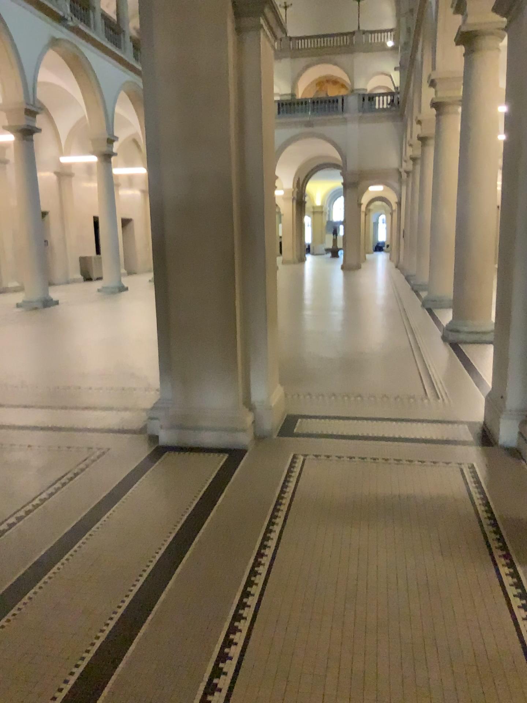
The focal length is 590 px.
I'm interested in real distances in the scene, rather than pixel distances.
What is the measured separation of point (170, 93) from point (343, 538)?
3.11 metres

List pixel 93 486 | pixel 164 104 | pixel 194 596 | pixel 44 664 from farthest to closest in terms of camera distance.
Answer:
pixel 164 104, pixel 93 486, pixel 194 596, pixel 44 664

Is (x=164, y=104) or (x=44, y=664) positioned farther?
(x=164, y=104)

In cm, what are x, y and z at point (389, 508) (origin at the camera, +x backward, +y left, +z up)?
(-330, -72, -92)

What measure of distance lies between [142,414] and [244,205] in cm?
192

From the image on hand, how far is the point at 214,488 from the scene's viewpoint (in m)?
3.63

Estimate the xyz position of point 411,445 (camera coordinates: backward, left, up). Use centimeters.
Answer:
(-427, -109, -74)

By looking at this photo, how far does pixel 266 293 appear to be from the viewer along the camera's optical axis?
4.61 meters

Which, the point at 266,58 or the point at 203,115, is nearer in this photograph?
the point at 203,115

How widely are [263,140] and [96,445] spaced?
2.63 metres

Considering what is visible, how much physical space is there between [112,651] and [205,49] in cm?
368

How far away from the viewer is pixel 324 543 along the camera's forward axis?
2.94m

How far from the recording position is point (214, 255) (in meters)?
4.23

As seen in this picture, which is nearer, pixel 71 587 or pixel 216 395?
pixel 71 587

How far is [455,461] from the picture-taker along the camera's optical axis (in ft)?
13.0

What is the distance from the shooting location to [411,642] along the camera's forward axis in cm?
220

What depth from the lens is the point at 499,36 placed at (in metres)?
4.45

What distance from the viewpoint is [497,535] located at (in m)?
2.94

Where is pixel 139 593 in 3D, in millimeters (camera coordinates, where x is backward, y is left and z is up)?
(-2564, 535, -1090)

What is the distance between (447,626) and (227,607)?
88 cm

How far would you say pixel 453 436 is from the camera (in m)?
4.38

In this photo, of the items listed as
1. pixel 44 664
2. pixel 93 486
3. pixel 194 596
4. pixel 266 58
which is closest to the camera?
pixel 44 664

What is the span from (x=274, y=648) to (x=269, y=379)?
2619 mm
